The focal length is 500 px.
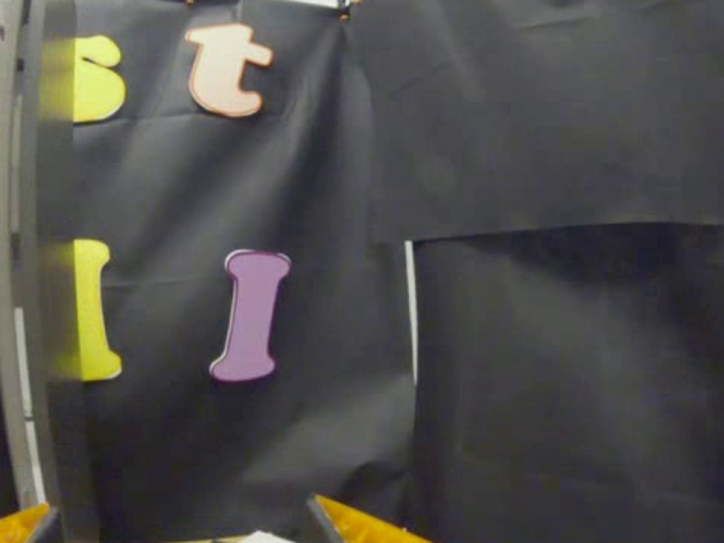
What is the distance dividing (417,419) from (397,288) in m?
0.339

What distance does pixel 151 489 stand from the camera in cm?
85.5

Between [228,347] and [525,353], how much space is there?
584 millimetres

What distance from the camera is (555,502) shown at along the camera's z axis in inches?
25.63

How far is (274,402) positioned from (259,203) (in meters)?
0.483

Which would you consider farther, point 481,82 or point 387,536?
point 481,82

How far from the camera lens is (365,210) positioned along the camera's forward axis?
1.132m

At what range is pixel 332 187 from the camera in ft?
3.602

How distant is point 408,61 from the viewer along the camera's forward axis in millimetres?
963

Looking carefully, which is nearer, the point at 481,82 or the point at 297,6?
the point at 481,82

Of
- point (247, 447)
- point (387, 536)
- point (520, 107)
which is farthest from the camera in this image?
point (247, 447)

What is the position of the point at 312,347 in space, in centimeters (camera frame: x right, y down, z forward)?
(-10.5, 18.7, 104.9)

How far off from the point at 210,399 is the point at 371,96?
2.839ft

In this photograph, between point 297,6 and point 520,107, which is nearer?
point 520,107

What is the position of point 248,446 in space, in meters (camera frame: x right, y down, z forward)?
(-0.226, 0.428, 0.969)

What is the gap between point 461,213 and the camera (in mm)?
865

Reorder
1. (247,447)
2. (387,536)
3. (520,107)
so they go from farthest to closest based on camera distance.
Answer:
(247,447), (520,107), (387,536)

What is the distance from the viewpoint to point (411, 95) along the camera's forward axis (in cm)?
97.0

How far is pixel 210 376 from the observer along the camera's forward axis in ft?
3.071

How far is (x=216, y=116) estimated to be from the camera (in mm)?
979

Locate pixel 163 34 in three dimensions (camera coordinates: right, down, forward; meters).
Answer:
(-0.388, -0.633, 0.932)

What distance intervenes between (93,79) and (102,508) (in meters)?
1.057

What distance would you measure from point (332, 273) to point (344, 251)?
0.063m
